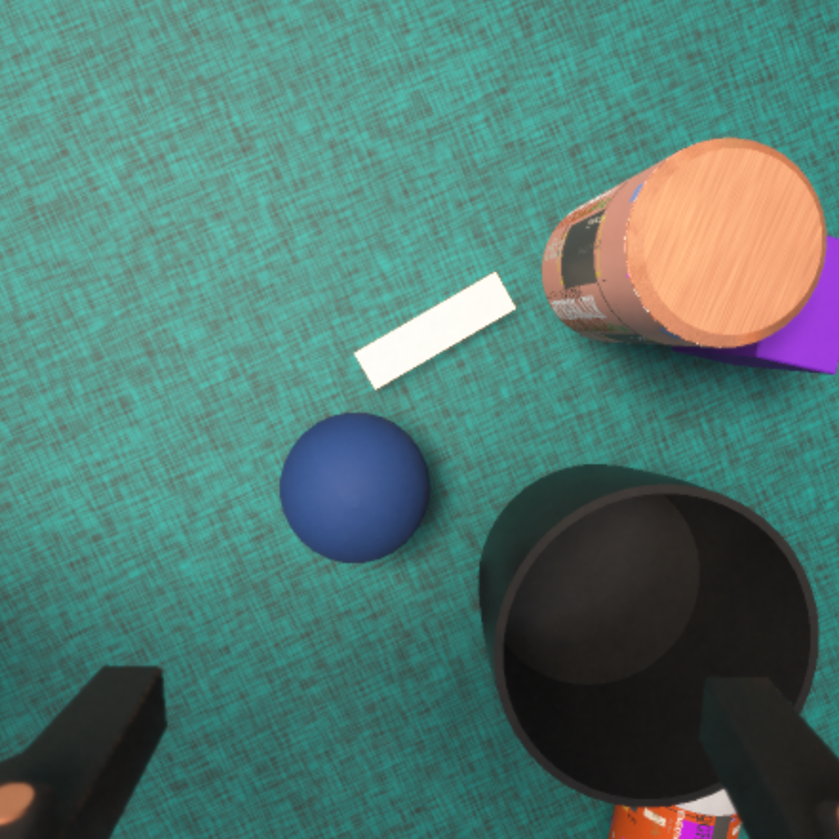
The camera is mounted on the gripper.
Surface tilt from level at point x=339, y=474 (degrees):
23
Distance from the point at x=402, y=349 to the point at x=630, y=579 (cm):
15.8
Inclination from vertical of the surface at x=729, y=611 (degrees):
6
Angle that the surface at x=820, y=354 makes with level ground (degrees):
0
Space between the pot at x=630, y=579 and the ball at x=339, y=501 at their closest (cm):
3.4
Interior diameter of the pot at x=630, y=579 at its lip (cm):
11.9
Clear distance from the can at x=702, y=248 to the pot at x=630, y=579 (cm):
5.1
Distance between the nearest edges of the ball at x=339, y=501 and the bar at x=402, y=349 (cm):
1.6
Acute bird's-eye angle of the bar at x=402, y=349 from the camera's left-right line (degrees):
30
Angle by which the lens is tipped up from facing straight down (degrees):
8
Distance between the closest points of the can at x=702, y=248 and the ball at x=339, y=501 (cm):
8.7
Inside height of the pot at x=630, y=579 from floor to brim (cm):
8.2
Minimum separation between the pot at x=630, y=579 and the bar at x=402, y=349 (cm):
7.5
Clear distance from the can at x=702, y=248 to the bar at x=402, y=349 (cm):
1.6
